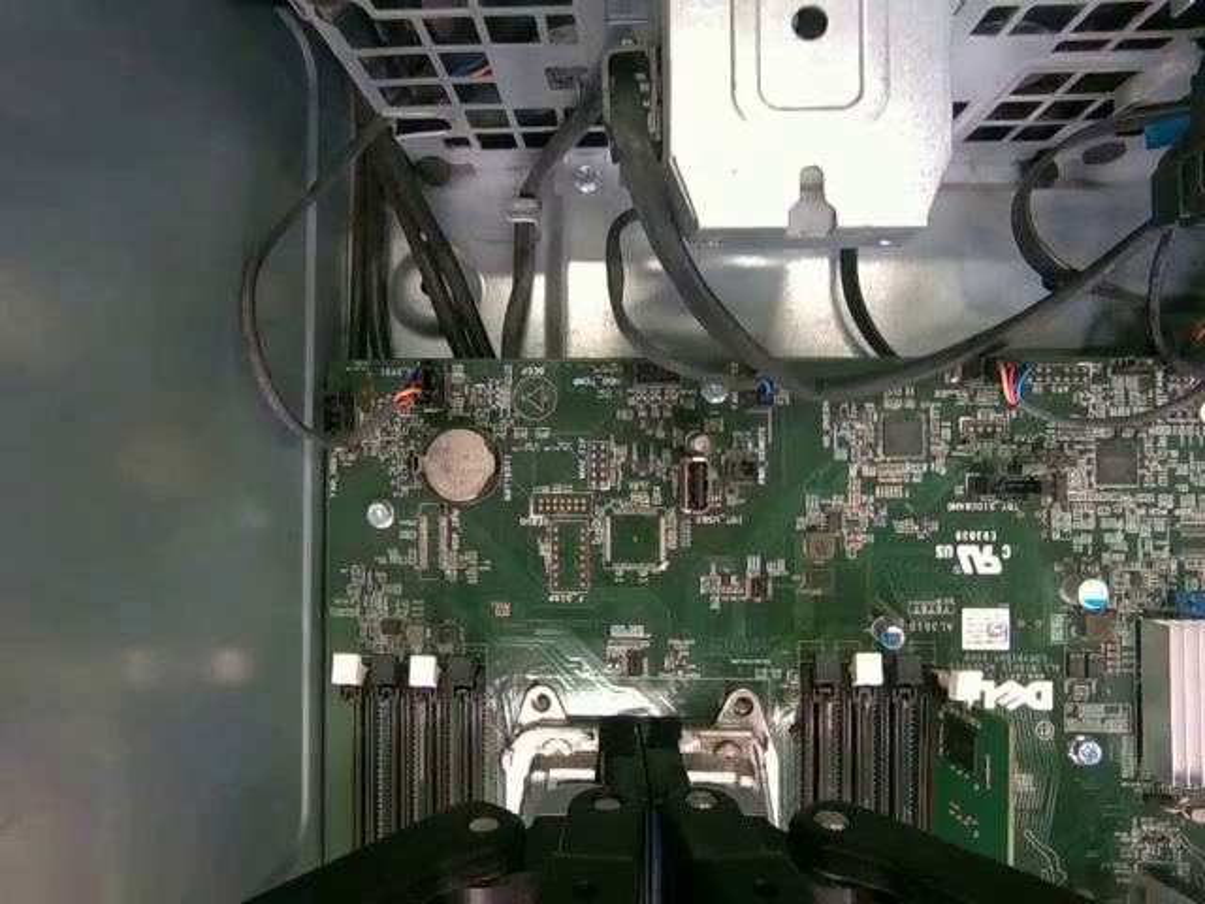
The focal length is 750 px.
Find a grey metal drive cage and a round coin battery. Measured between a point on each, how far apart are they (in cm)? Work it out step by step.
Grey metal drive cage: pixel (808, 112), depth ≈ 12.7 cm
Round coin battery: pixel (458, 462), depth ≈ 20.6 cm
Difference in the image plane ≈ 9.6 cm
Depth difference = 20.6 - 12.7 = 7.9 cm
Distance = sqrt(difference in the image plane^2 + depth difference^2) = sqrt(9.6^2 + 7.9^2) = 12.4 cm
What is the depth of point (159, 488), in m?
0.145
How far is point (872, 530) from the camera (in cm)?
20.6
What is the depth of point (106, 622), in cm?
13.0
